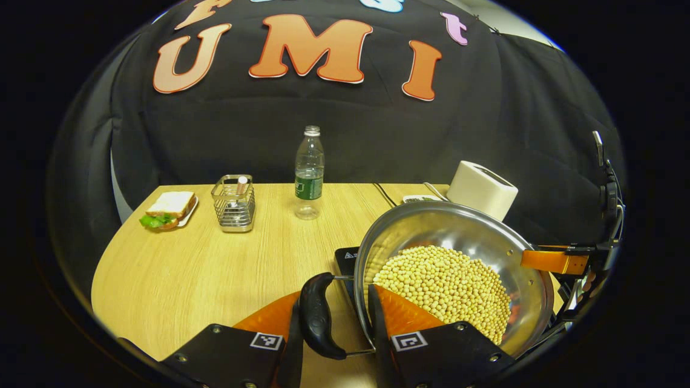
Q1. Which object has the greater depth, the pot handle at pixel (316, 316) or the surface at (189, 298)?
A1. the surface at (189, 298)

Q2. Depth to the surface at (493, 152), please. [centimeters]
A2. 83.7 centimeters

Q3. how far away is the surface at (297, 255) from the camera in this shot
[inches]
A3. 13.6 inches

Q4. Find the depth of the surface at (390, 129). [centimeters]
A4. 66.7 centimeters

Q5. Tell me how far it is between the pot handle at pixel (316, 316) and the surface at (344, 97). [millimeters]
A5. 655 millimeters

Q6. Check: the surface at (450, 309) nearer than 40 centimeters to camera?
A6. yep

